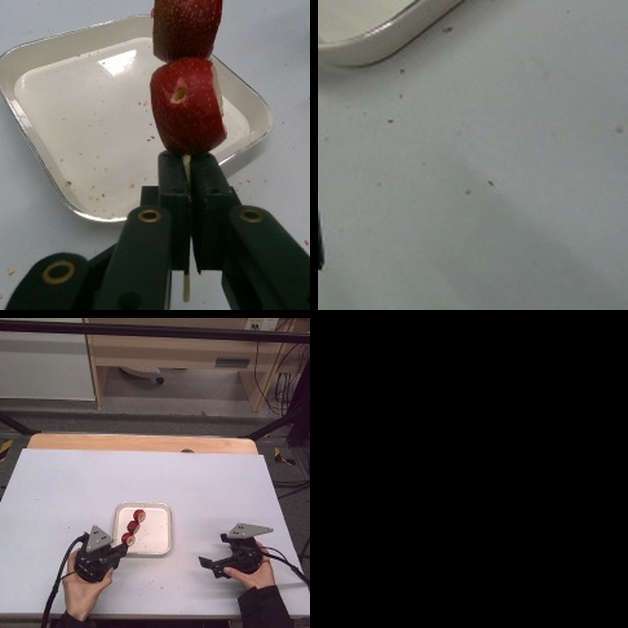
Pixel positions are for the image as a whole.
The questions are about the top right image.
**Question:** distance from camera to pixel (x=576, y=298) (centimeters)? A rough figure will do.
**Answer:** Looks like 12 cm.

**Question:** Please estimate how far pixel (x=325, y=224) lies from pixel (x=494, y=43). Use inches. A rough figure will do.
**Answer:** roughly 3 in

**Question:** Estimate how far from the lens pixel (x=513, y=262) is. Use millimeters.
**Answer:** It's roughly 126 mm from the lens.

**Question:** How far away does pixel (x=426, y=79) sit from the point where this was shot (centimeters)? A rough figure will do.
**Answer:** It's about 17 cm away.

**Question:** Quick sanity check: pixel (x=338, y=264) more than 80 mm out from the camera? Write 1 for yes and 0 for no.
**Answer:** 1

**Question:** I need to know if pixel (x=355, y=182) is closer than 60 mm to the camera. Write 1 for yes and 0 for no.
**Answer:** 0

